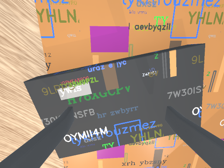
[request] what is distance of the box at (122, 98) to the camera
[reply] about 145 millimeters
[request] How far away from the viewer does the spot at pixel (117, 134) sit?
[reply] about 161 millimeters
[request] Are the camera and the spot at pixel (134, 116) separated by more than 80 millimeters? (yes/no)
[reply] yes
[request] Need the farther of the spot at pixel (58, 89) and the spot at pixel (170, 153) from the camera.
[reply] the spot at pixel (170, 153)
